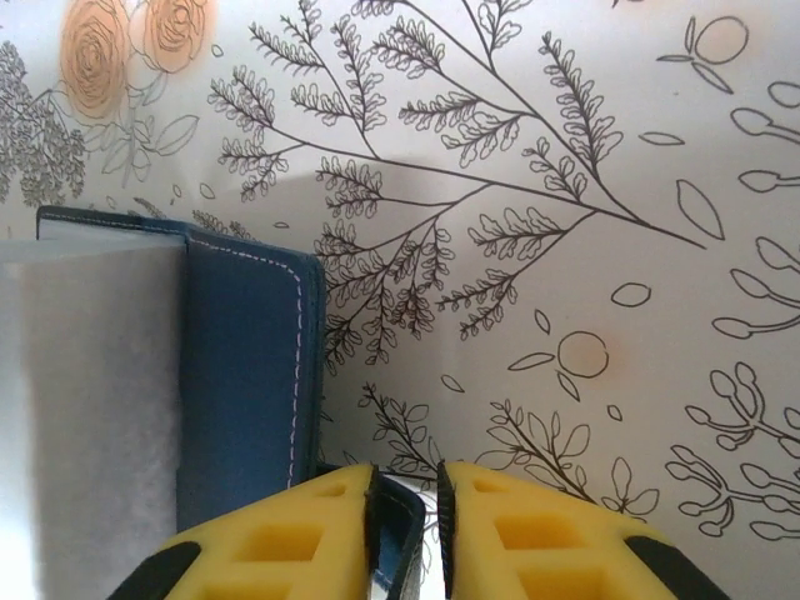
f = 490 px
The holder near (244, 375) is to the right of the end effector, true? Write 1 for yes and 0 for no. 0
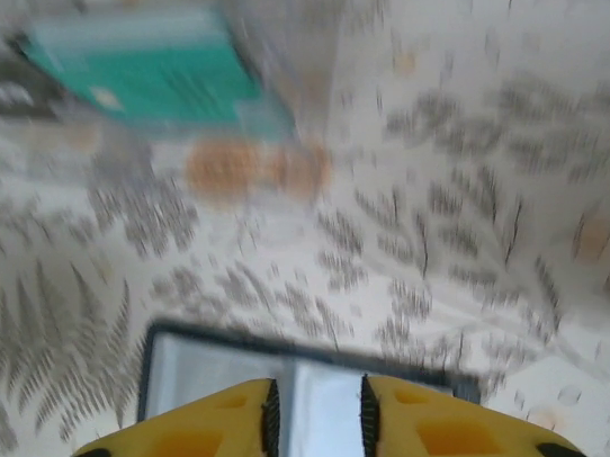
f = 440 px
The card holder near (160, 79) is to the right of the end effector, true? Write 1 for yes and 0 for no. 0
